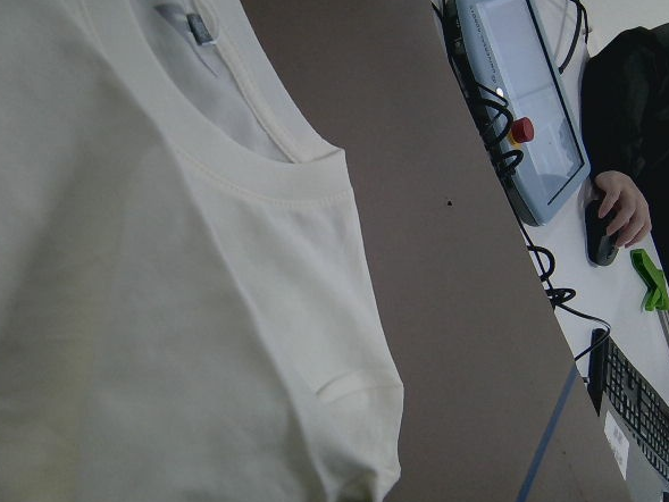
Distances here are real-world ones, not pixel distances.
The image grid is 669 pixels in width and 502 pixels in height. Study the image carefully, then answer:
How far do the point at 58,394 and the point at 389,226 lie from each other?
0.668 feet

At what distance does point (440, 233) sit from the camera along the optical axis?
0.362m

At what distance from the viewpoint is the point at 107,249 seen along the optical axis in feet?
0.656

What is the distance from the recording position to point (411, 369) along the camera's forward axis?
32.0cm

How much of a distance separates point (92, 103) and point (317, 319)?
14.2cm

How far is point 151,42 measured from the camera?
225mm

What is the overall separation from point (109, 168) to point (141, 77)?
0.044 metres

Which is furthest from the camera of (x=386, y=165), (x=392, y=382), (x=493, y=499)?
(x=493, y=499)

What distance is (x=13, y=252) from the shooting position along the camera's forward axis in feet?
0.581

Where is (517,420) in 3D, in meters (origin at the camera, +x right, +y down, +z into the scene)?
(0.139, 0.129, 0.399)

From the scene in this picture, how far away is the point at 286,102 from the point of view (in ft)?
0.908

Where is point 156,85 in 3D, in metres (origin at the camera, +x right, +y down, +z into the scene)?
(-0.076, -0.071, 0.224)

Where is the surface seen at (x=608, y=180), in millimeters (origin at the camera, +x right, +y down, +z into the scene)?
(446, -116, 860)

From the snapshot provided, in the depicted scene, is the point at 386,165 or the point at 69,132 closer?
the point at 69,132

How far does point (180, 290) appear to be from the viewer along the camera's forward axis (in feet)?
0.639

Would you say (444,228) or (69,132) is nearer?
(69,132)

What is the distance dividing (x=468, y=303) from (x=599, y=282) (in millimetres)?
569

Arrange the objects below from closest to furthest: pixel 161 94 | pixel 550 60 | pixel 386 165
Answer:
pixel 161 94, pixel 386 165, pixel 550 60

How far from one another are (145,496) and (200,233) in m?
0.094

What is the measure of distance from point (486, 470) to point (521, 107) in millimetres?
465

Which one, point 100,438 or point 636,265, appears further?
point 636,265

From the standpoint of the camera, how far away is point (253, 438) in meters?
0.183

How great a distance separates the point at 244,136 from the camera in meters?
0.253
